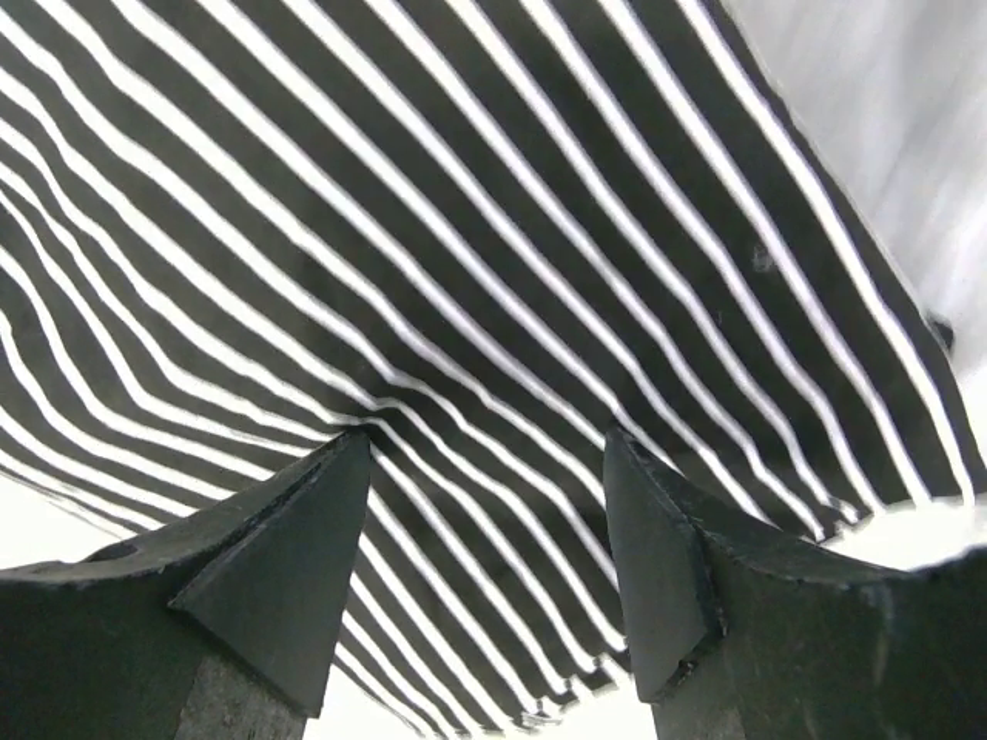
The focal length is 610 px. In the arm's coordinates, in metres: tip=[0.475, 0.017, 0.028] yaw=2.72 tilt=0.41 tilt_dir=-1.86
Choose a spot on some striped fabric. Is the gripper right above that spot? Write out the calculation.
Striped fabric: pixel (488, 232)
Spot straight below the gripper: (487, 424)
Error right in the picture: about 0.002 m
Error up in the picture: about 0.050 m
Picture right, in the arm's axes = (cos(yaw), sin(yaw)) = (cos(2.72), sin(2.72)) = (-0.912, 0.409)
Picture up, in the arm's axes = (-sin(yaw), cos(yaw)) = (-0.409, -0.912)
Move = error right * picture right + error up * picture up = 0.002 * (-0.912, 0.409) + 0.050 * (-0.409, -0.912) = (-0.022, -0.045) m
New position = tip + move = (0.475, 0.017) + (-0.022, -0.045) = (0.453, -0.028) m
Distance to move = sqrt((-0.022)^2 + (-0.045)^2) = 0.050 m
Lined up (within 0.02 m)? 0.050 >= 0.02, so no
